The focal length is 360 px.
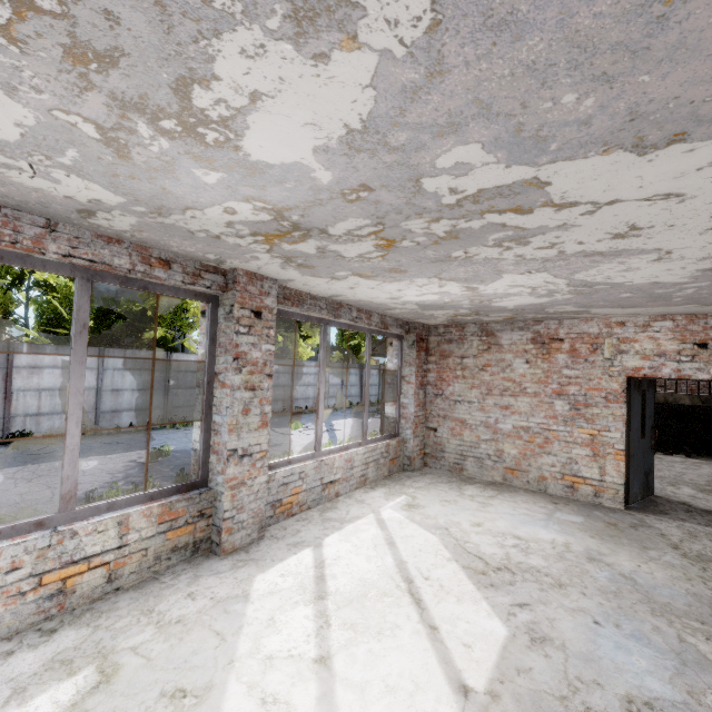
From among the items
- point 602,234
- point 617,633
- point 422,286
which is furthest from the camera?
point 422,286

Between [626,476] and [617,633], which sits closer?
[617,633]

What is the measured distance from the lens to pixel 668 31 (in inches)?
43.1

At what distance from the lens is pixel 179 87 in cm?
140

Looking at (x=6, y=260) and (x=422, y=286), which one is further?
(x=422, y=286)

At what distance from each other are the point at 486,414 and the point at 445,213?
18.7ft

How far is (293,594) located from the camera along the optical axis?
3.32 meters

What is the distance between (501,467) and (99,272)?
279 inches

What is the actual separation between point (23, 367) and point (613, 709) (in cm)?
1855

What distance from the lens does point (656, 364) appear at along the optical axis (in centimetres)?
575

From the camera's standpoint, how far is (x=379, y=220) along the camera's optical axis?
8.46 ft

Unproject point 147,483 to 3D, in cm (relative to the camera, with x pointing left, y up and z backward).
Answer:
(506, -309, -863)

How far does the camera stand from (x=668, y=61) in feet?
3.92

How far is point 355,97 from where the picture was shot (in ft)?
4.64

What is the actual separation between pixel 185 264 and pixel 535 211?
3.26 meters

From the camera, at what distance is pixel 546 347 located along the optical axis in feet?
21.9

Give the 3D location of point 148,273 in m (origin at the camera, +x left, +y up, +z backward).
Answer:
(1.99, 0.80, -3.42)

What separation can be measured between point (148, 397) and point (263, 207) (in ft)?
58.8

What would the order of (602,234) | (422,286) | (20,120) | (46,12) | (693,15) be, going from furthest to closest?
(422,286), (602,234), (20,120), (46,12), (693,15)

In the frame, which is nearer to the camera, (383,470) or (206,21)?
(206,21)

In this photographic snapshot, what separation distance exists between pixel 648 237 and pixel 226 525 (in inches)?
186

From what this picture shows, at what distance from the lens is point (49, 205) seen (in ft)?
8.42

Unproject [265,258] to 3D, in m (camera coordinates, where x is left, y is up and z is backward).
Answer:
(0.92, 0.99, -3.62)
